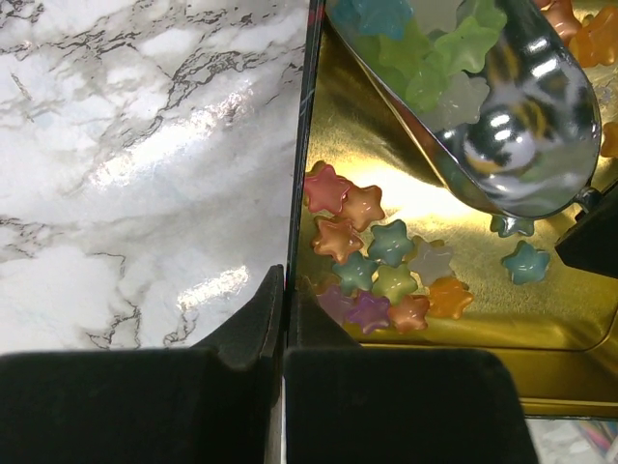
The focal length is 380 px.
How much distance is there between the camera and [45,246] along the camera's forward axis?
17.2cm

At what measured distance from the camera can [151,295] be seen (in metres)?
0.182

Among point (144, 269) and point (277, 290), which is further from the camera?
point (144, 269)

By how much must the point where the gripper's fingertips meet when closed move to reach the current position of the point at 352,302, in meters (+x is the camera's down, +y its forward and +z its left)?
(0.012, 0.029, -0.026)

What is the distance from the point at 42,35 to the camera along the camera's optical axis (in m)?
0.146

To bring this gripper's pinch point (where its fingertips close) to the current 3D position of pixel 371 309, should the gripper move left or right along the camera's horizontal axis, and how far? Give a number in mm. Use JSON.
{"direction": "right", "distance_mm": 35}

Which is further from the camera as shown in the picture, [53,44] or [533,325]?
[533,325]

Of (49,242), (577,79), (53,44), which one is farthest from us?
(49,242)

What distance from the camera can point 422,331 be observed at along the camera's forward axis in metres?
0.186

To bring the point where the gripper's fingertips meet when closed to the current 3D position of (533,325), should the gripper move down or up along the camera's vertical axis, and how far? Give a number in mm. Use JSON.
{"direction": "down", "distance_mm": 25}

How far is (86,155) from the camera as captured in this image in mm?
160

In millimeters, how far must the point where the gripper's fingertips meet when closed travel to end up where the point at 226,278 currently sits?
48

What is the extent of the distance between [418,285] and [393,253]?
2.1 cm

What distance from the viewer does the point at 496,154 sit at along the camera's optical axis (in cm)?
11.9

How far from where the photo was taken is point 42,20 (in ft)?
0.473

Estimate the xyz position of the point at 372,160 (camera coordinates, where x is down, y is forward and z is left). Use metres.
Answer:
(-0.032, 0.159, -0.026)

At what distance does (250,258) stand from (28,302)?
109mm

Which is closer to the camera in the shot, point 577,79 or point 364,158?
point 577,79

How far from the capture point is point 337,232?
0.167 meters

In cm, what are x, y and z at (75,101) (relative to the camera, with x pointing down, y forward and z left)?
(-5.6, 15.4, 9.7)

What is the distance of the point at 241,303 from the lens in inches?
7.34

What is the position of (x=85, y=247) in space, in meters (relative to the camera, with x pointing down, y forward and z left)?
(0.005, 0.173, 0.105)

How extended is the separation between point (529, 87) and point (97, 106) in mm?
161

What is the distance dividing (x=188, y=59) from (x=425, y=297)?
14.7 centimetres

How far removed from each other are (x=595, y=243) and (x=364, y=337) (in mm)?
102

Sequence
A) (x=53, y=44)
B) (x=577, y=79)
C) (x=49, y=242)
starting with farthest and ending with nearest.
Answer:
1. (x=49, y=242)
2. (x=53, y=44)
3. (x=577, y=79)

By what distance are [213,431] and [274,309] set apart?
6.2cm
